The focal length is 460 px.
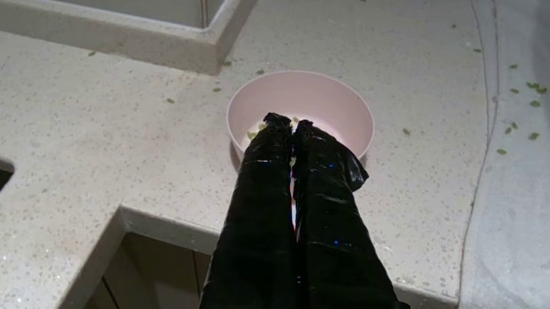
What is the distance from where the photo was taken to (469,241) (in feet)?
1.186

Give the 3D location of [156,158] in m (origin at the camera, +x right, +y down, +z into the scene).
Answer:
(-0.102, 0.003, 0.394)

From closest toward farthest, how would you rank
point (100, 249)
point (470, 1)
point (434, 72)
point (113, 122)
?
point (100, 249), point (113, 122), point (434, 72), point (470, 1)

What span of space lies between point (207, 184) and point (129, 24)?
0.190 metres

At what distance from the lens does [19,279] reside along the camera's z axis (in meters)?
0.309

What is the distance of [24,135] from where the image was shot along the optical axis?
397 mm

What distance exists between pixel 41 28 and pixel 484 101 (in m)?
0.465

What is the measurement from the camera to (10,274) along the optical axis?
0.311 meters

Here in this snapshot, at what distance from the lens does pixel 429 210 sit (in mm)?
382

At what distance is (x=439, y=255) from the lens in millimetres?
355

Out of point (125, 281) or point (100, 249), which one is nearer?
point (100, 249)

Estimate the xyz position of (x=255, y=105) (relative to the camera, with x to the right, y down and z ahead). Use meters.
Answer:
(-0.017, -0.044, 0.415)

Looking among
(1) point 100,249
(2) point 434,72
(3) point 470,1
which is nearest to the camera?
(1) point 100,249

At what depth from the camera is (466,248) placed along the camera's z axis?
1.173ft

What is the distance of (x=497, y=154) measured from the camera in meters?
0.426

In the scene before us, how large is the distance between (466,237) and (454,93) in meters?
0.176

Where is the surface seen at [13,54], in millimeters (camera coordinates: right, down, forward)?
(-274, -105, 468)

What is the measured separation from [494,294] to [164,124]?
0.989ft

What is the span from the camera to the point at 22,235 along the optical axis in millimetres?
333

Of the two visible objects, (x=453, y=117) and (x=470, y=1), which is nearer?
(x=453, y=117)

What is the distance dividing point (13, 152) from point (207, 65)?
0.649 ft

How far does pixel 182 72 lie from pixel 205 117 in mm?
69
